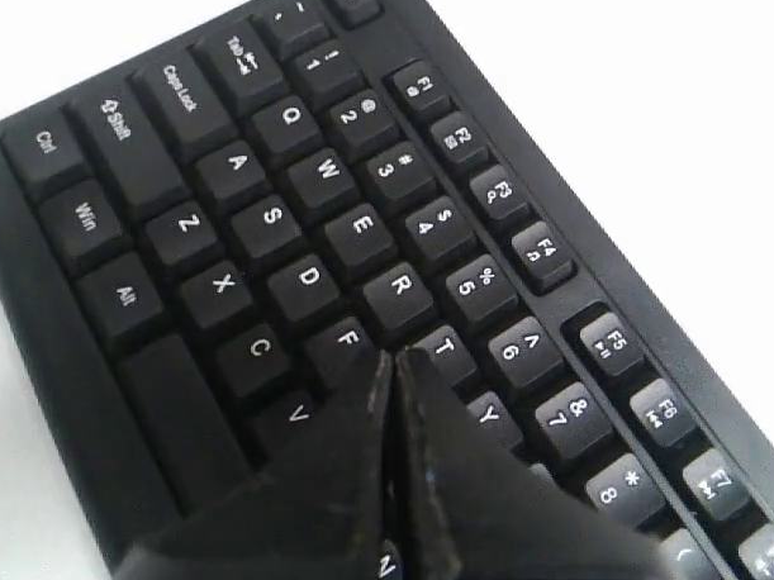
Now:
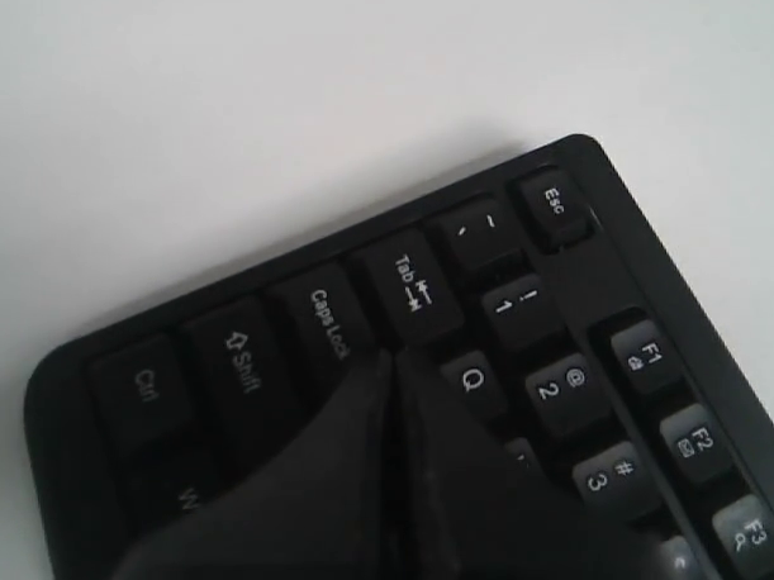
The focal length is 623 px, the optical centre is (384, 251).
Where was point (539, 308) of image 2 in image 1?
[340, 61]
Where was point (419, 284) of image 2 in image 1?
[248, 55]
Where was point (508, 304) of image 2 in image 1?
[316, 62]
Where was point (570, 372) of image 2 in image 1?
[364, 102]
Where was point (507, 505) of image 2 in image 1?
on the gripper
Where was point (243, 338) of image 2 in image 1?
[115, 104]
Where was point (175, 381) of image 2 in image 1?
[66, 139]
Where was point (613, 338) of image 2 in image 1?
[396, 76]
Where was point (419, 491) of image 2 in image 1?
on the gripper
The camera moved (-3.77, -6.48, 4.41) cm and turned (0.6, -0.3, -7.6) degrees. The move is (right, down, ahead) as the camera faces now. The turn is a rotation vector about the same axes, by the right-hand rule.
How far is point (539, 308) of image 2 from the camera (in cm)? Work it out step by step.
Match in image 1: (340, 61)
Lens distortion: small
With the camera's turn undone = (340, 61) rotated by (-0.6, 0.3, 7.6) degrees = (368, 64)
Parallax in y = 64 − 308 = -244 px
Pixels from centre = 64 − 251 = -187 px
Depth = (focal length × move down − pixels from centre × move ahead) ÷ parallax = (623 × (-6.48) − (-187) × 4.41) ÷ (-244) = (-4037.04 − (-824.67)) ÷ (-244) = -3212.37 ÷ (-244) = 13.2 cm
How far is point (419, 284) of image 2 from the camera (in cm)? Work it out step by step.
Match in image 1: (248, 55)
Lens distortion: small
With the camera's turn undone = (248, 55) rotated by (-0.6, 0.3, 7.6) degrees = (278, 46)
Parallax in y = 46 − 284 = -238 px
Pixels from centre = 46 − 251 = -205 px
Depth = (focal length × move down − pixels from centre × move ahead) ÷ parallax = (623 × (-6.48) − (-205) × 4.41) ÷ (-238) = (-4037.04 − (-904.05)) ÷ (-238) = -3132.99 ÷ (-238) = 13.2 cm
